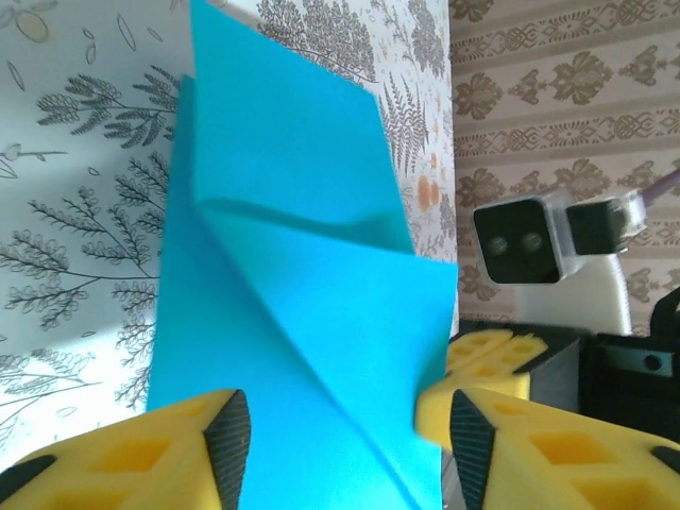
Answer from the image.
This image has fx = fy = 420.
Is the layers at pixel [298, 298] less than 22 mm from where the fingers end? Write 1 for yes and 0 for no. 0
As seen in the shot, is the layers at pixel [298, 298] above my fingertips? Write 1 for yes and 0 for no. 1
